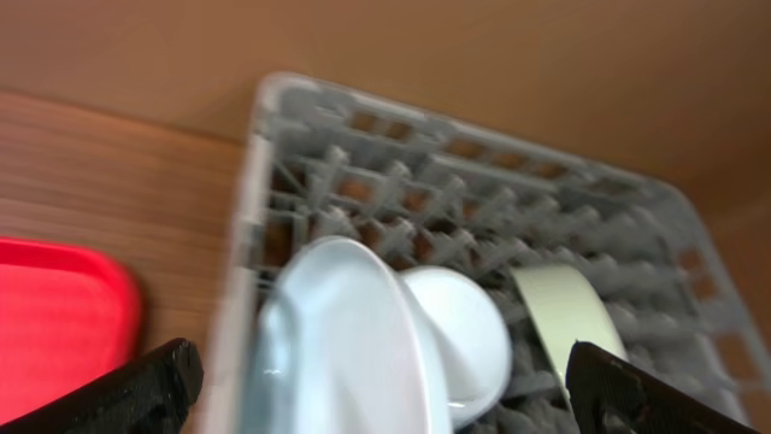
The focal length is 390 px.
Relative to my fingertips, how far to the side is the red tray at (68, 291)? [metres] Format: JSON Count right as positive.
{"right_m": -0.213}

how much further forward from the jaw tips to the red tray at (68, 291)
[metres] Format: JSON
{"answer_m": 0.143}

